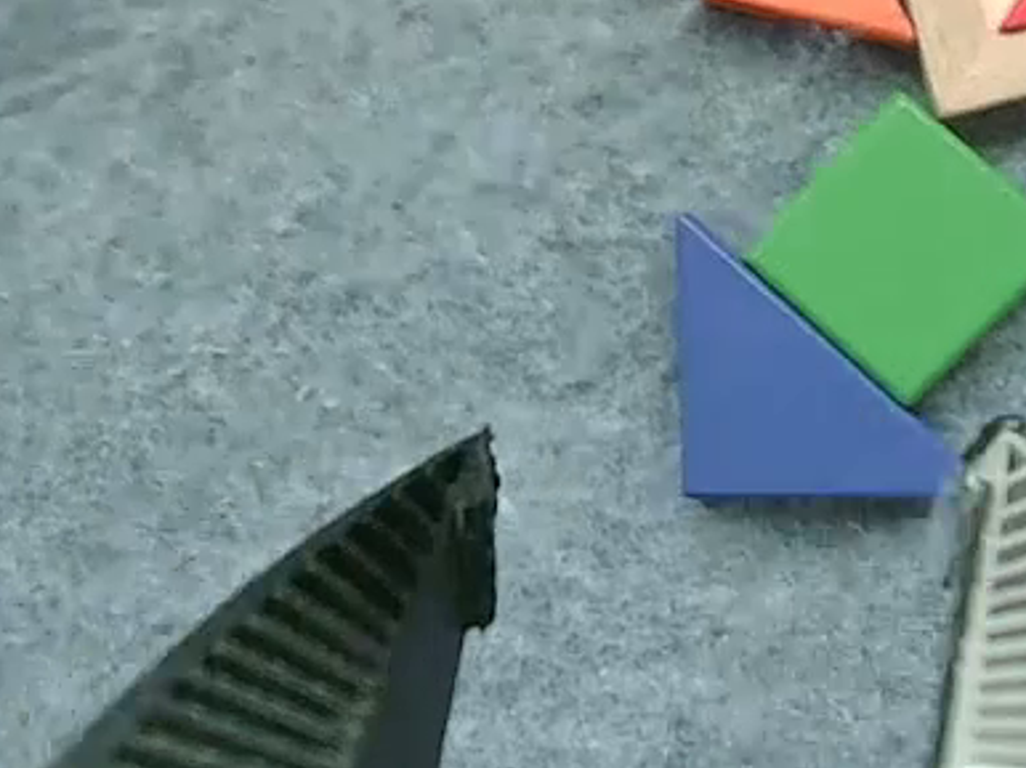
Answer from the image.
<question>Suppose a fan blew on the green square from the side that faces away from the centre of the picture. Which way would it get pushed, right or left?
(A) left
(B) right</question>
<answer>(A)</answer>
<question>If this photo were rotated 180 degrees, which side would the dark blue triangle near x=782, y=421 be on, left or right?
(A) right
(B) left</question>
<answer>(B)</answer>
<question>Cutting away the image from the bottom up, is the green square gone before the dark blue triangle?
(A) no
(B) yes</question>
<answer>(A)</answer>
